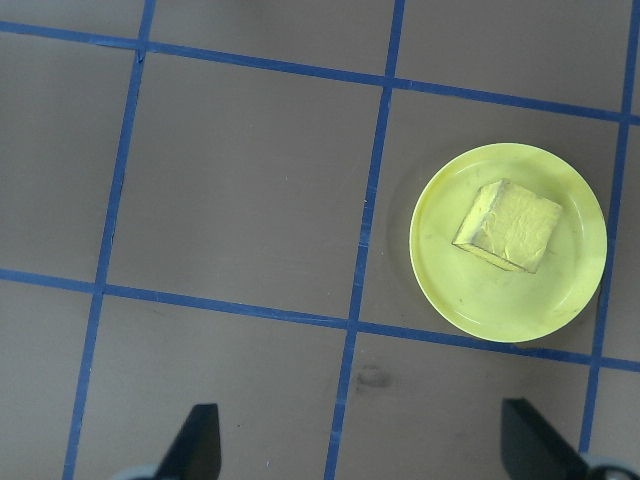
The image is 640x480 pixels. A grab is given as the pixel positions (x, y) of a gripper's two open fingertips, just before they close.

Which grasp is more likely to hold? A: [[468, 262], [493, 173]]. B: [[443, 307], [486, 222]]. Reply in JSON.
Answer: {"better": "A", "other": "finger_hits_object"}

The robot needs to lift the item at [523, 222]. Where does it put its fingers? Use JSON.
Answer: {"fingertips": [[479, 268], [518, 182]]}

